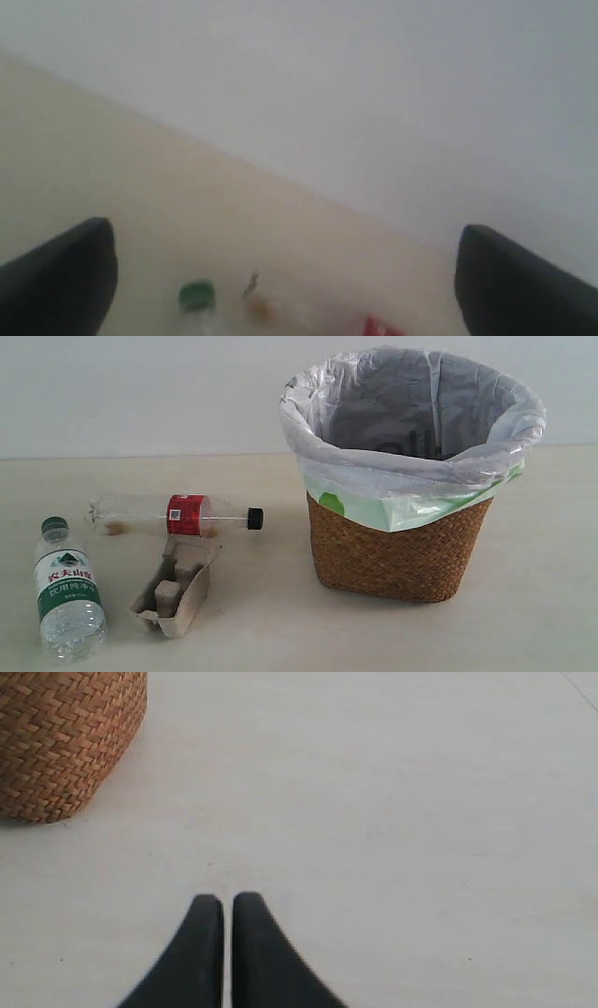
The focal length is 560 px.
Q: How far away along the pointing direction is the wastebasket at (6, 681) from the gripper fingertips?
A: 19.9 cm.
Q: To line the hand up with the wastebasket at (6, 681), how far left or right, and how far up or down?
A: 11.7 cm to the left and 1.8 cm up.
